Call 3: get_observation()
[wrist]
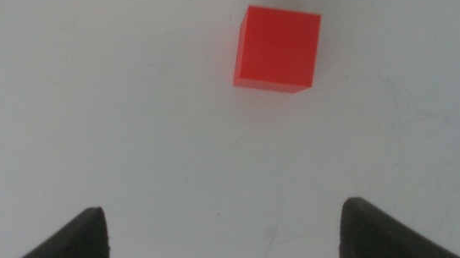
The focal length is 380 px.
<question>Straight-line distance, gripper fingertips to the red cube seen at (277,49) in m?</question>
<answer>It measures 0.166 m.</answer>
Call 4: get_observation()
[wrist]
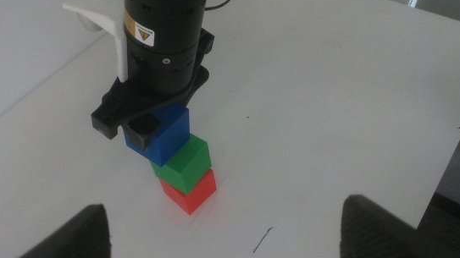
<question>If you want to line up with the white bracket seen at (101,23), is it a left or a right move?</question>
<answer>Hmm, left.</answer>
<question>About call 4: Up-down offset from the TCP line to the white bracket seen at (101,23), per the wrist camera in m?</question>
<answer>Offset is 0.045 m up.</answer>
